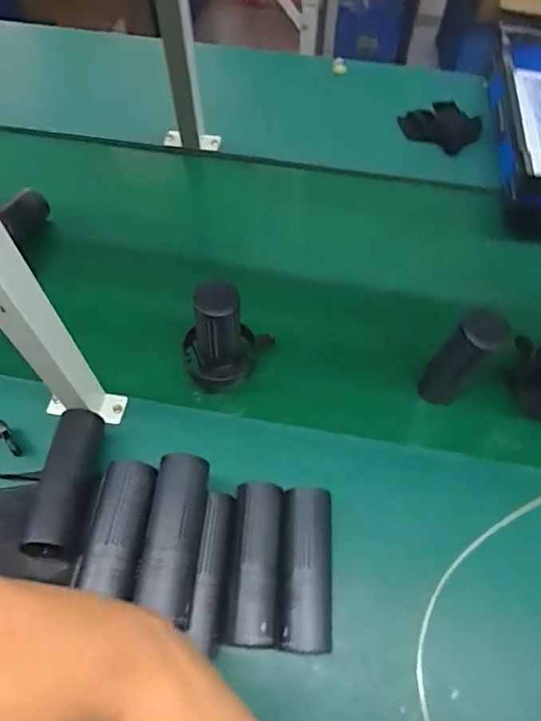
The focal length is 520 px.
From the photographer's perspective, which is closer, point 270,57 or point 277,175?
point 277,175

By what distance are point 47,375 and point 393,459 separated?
42.3 cm

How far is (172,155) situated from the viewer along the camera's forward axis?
990mm

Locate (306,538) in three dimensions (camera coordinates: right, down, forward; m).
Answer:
(0.039, 0.193, 0.562)

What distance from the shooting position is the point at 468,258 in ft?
3.103

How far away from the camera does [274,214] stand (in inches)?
40.79

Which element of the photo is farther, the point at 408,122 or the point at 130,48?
the point at 130,48

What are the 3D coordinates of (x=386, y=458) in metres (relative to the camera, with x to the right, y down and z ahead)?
(0.146, 0.124, 0.655)

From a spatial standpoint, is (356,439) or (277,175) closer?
(356,439)

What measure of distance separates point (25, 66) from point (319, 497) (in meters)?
1.339

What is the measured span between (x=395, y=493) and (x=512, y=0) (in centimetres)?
197.1

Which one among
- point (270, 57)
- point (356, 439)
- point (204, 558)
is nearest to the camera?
point (204, 558)

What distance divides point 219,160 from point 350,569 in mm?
759

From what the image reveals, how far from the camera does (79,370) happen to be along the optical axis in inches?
23.87

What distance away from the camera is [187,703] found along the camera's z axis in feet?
0.914

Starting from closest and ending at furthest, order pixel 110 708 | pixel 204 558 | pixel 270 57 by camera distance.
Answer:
pixel 110 708 < pixel 204 558 < pixel 270 57

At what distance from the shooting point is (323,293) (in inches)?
30.92

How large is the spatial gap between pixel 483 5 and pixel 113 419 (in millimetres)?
2095

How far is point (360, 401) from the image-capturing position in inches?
29.05

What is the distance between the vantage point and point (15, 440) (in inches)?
26.08

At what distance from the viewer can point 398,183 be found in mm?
969

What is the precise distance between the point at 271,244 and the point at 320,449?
1.747 ft

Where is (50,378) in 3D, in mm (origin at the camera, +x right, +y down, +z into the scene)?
(-246, 20, 582)
